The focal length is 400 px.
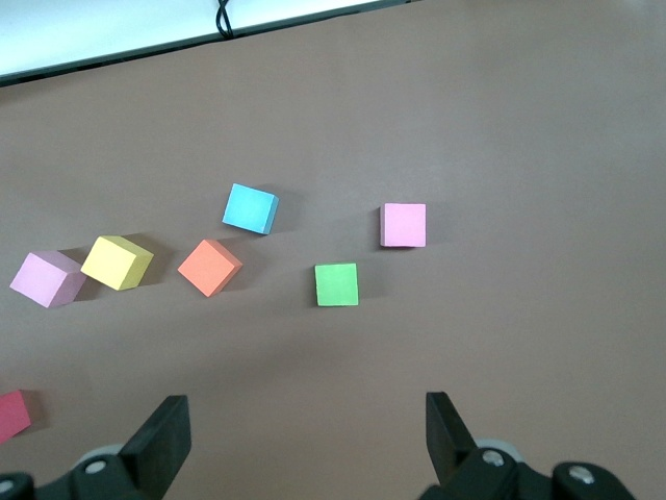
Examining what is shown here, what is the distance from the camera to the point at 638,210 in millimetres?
636

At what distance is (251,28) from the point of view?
0.63 meters

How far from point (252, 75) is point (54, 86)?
0.31 m

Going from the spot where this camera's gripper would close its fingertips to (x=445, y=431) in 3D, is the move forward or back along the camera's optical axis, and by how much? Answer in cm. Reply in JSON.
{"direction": "back", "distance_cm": 4.3}

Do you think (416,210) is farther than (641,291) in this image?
No

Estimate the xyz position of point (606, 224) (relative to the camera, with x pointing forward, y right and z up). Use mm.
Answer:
(637, 433, 43)

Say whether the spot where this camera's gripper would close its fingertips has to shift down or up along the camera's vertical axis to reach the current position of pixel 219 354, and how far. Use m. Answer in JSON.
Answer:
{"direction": "down", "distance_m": 0.105}

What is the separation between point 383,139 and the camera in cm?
63.4

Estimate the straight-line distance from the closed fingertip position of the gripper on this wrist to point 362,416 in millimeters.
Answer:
526

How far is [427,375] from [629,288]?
0.35 meters

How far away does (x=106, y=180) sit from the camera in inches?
24.91

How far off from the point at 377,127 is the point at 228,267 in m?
0.31

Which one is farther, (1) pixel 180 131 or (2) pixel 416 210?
(1) pixel 180 131

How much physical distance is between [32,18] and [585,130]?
88.6 centimetres

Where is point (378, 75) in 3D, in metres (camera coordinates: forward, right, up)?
(0.630, 0.068, 0.277)

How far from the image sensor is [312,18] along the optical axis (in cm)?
63.2

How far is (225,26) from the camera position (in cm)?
63.0

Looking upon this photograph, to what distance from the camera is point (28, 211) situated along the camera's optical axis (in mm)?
633

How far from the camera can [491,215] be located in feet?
2.09

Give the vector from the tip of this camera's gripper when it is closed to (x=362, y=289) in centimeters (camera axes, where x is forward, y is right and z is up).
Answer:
(47.7, 5.4, 0.1)

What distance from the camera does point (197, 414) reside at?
0.64m

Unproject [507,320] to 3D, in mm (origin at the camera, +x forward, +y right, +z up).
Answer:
(642, 275, -110)

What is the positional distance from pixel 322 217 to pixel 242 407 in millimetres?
330

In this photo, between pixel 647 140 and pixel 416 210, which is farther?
pixel 647 140

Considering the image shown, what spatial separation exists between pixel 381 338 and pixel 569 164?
1.336 ft
